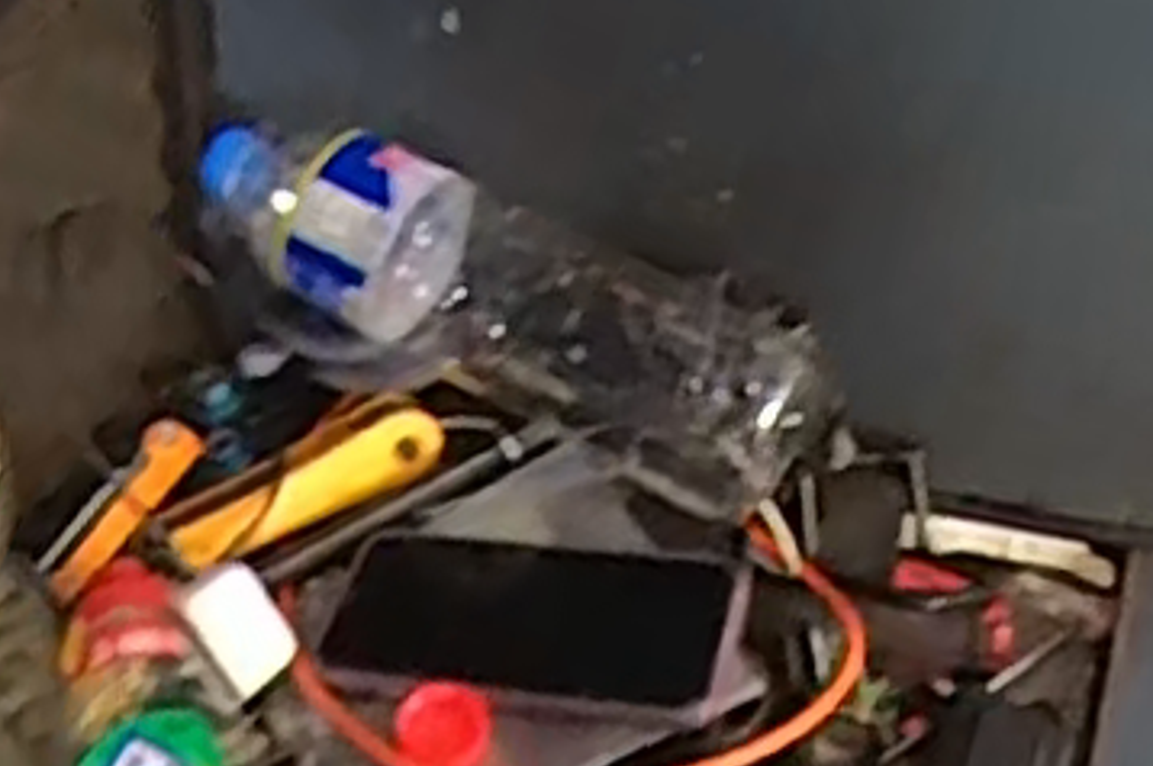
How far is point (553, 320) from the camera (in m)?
0.72
